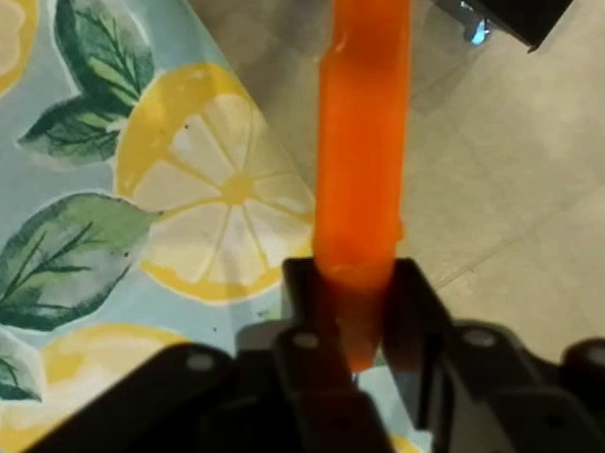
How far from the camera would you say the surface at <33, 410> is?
24.5 cm
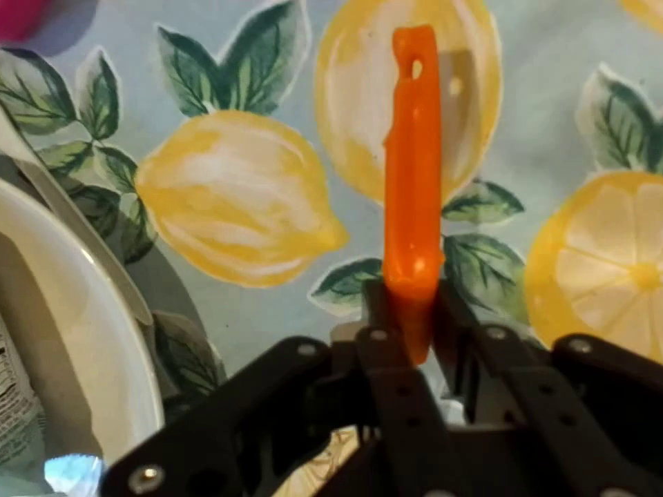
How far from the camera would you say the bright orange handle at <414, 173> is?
15.6 cm
